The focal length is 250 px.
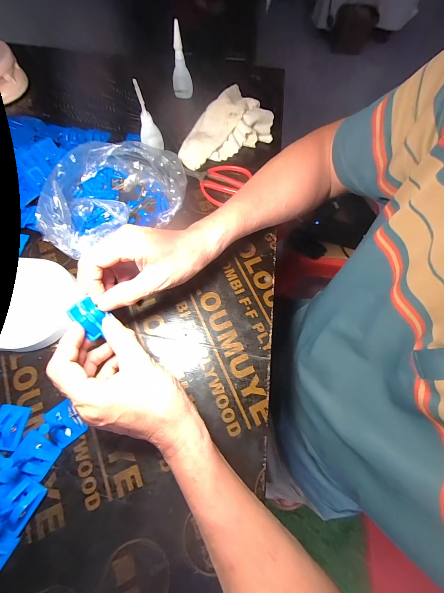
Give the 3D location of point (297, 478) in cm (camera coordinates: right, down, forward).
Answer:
(13.8, 33.2, 45.9)

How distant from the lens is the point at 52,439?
0.281 m

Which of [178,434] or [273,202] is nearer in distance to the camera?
[178,434]

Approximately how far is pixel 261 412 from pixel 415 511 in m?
0.153

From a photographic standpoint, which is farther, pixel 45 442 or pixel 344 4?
pixel 344 4

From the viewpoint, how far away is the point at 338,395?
1.058 feet

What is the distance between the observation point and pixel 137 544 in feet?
0.825

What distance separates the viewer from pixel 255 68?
0.515 meters

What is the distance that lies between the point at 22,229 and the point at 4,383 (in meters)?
0.221

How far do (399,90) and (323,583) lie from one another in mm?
446

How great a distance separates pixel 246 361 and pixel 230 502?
0.142m

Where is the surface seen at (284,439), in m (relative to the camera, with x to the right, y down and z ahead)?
(0.114, 0.260, 0.459)

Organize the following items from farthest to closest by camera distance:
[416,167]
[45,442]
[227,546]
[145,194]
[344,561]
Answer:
[344,561] → [145,194] → [45,442] → [416,167] → [227,546]

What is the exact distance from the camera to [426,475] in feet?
0.699

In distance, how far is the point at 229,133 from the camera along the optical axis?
43.3 cm

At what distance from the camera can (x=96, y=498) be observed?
0.266m

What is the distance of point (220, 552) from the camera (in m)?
0.207

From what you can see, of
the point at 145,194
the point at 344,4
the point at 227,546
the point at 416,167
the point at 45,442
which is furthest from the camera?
the point at 344,4

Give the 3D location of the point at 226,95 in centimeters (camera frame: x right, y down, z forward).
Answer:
(0.8, -34.9, 43.7)

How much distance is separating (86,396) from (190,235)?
0.195 m

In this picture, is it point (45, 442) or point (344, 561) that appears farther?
point (344, 561)

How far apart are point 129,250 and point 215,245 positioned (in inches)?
3.96

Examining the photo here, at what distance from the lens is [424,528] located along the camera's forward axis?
0.676 feet
